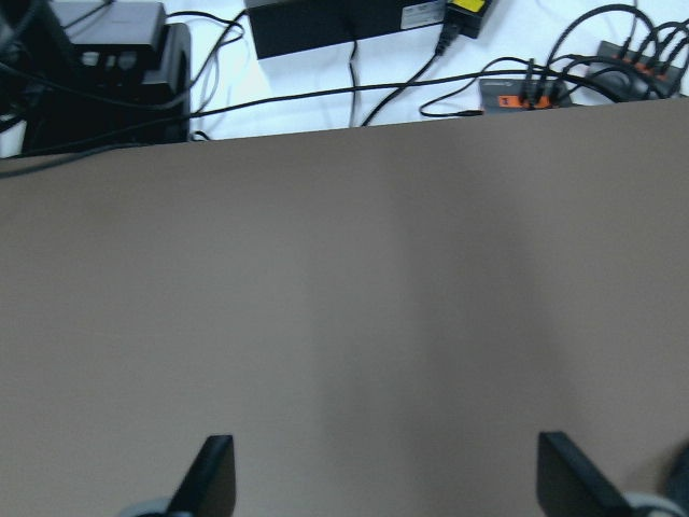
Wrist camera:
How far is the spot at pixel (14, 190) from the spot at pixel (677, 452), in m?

~0.568 meters

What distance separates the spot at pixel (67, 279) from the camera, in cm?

~41.9 centimeters

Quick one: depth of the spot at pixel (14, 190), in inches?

~18.2 inches

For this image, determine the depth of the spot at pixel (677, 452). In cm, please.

~31.5 centimeters

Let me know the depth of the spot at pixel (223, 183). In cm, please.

~43.7 centimeters

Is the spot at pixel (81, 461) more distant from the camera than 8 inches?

yes

